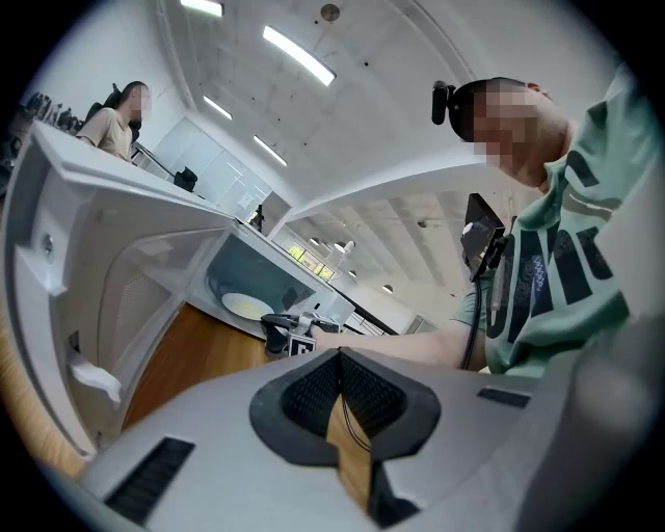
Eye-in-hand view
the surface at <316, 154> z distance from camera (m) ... 3.74
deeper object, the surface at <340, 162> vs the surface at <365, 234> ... surface at <365, 234>
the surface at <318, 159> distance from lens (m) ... 3.90
